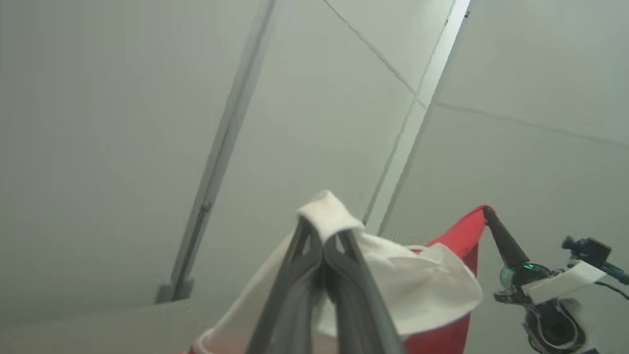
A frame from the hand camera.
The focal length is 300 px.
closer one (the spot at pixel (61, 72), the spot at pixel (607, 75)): spot at pixel (61, 72)
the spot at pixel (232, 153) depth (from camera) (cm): 92.8
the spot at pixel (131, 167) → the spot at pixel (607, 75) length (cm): 165.4
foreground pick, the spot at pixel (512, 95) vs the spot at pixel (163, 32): spot at pixel (163, 32)
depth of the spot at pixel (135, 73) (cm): 68.1
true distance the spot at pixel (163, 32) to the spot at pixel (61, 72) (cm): 22.0
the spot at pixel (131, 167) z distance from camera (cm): 72.8
